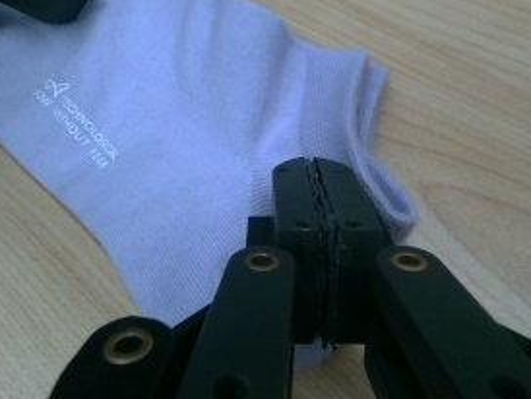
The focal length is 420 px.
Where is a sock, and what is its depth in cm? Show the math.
Pixel: (148, 103)
Edge pixels: (57, 194), (268, 11)
Apparent size = sqrt((268 - 57)^2 + (194 - 11)^2) = 279 px
Actual size ≈ 8.4 cm
Distance = focal length * actual size / apparent size = 420 * 8.4 / 279 = 12.6 cm
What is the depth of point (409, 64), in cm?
13.4
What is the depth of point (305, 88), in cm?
11.3
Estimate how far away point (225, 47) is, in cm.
13.1
